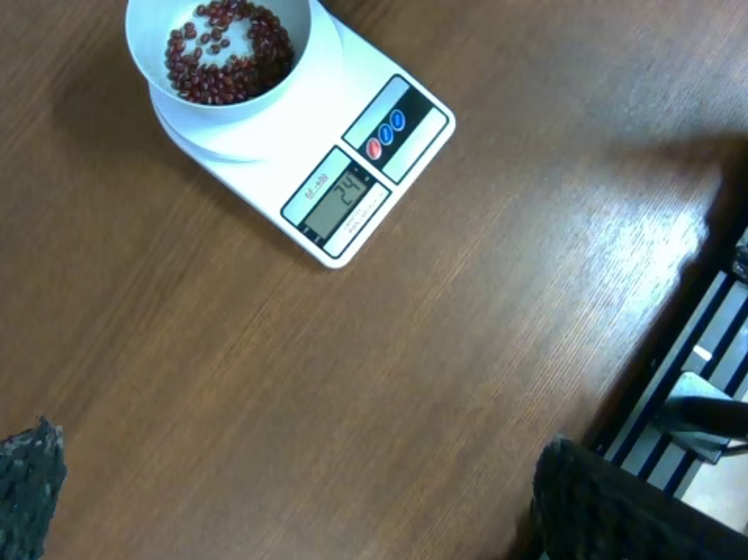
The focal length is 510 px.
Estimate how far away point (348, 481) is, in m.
0.371
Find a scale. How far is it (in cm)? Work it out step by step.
Position in the image: (323, 158)
Edge pixels: (234, 193), (359, 38)
Apparent size = sqrt((359 - 234)**2 + (193 - 38)**2) = 199 px
Real size ~ 15.3 cm
Distance from the camera = focal length * real size / apparent size = 510 * 15.3 / 199 = 39.2 cm
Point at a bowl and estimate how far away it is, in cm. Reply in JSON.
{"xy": [147, 36], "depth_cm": 34.3}
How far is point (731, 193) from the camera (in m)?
0.398
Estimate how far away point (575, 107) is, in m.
0.406
